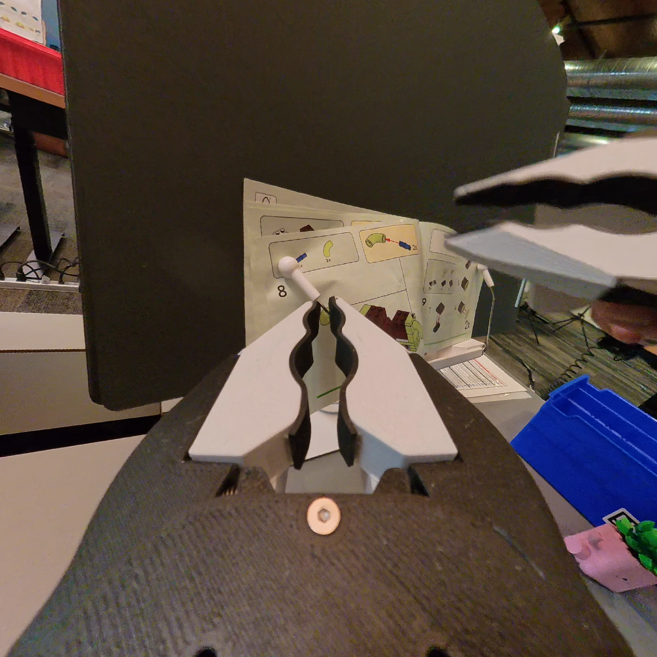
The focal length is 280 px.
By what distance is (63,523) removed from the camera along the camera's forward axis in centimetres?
17.9

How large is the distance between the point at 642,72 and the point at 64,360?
5628mm

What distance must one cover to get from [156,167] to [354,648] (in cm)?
13.9

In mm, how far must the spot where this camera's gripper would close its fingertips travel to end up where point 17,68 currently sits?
1437

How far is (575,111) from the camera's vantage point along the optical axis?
4.238 meters

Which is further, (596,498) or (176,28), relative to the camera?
(596,498)

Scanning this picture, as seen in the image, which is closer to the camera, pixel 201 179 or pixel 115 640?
pixel 115 640

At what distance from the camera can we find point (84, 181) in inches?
3.56

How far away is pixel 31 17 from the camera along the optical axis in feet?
8.158

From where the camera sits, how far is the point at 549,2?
3297 millimetres

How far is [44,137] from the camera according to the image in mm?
2555

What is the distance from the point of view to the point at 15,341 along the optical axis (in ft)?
0.879

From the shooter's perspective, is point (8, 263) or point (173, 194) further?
point (8, 263)

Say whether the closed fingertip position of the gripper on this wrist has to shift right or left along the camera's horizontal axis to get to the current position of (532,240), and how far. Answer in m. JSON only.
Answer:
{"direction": "right", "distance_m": 0.084}

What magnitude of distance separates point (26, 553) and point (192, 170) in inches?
9.39

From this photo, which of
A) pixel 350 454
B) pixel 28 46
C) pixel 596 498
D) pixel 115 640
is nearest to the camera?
pixel 115 640

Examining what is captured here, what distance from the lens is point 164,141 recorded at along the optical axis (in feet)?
0.334

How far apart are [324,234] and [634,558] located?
398 millimetres

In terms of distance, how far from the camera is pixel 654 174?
0.108 m

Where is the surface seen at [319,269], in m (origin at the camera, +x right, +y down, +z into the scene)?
(-0.005, -0.033, 0.152)

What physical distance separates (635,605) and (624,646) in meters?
0.423

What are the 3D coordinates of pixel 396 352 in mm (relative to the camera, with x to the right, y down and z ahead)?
(24, 8, 96)

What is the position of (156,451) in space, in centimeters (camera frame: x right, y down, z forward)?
(-4.0, 2.9, 6.5)

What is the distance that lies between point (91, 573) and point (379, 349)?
84mm

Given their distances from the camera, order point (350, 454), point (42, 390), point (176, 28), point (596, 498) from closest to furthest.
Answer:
point (350, 454)
point (176, 28)
point (42, 390)
point (596, 498)

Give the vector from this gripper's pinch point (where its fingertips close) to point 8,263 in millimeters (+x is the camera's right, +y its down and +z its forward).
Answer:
(-1497, -288, 1135)

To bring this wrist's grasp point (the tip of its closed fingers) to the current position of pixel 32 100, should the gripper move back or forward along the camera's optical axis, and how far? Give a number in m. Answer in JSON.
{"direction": "forward", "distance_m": 0.800}
